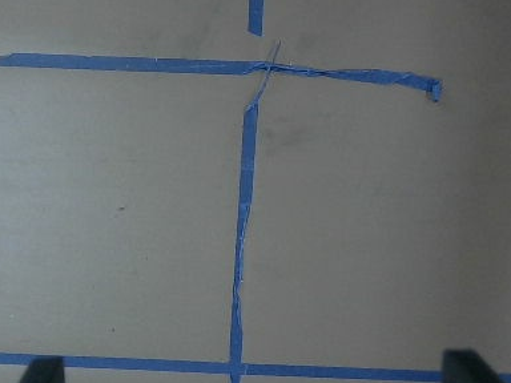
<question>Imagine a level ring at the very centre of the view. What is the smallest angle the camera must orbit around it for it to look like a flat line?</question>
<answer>Roughly 73°</answer>
